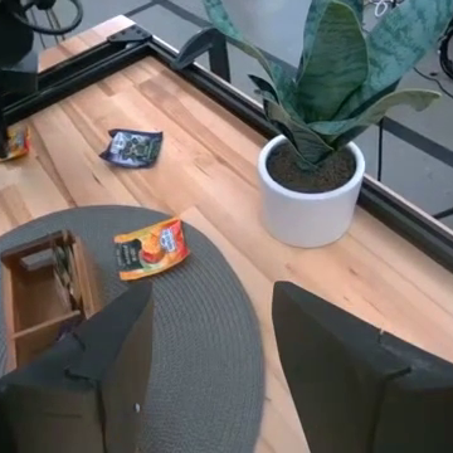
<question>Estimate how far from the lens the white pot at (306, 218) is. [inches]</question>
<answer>15</answer>
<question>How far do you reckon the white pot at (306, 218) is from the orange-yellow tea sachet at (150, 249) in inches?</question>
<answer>6</answer>
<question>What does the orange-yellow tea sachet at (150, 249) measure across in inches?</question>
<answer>3</answer>
